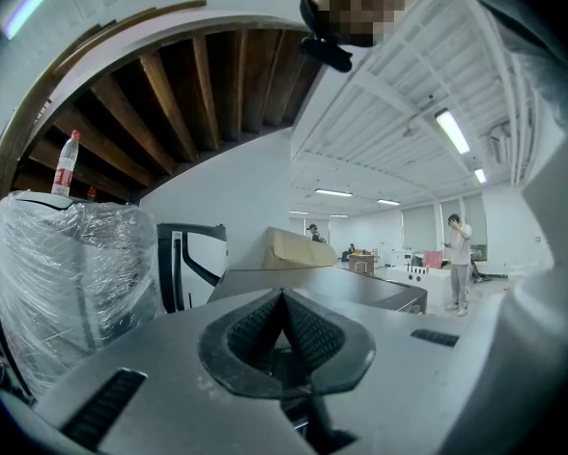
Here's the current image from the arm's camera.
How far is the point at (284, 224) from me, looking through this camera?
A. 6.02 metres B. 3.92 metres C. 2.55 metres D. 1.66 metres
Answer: D.
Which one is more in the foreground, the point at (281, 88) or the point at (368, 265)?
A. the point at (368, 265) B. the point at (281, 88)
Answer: B.
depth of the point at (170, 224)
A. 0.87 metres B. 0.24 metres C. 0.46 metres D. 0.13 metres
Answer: A.
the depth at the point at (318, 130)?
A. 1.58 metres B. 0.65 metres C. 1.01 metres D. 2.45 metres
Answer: A.
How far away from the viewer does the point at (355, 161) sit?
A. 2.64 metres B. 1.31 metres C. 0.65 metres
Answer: A.
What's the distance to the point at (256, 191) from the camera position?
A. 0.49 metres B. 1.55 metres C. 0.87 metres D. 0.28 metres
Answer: B.
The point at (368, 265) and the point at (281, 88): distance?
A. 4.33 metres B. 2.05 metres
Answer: A.
